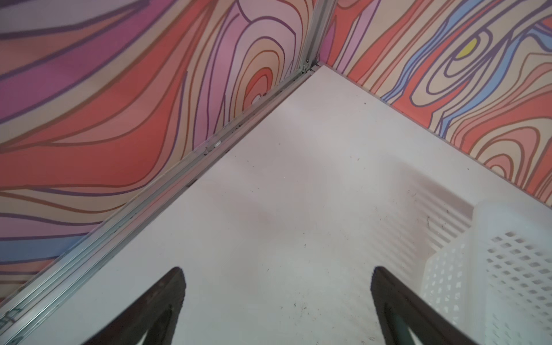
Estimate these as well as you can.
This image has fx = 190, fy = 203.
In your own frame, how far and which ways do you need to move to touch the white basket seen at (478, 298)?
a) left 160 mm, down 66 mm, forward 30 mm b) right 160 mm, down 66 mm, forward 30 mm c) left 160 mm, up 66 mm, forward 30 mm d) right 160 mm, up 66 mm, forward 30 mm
b)
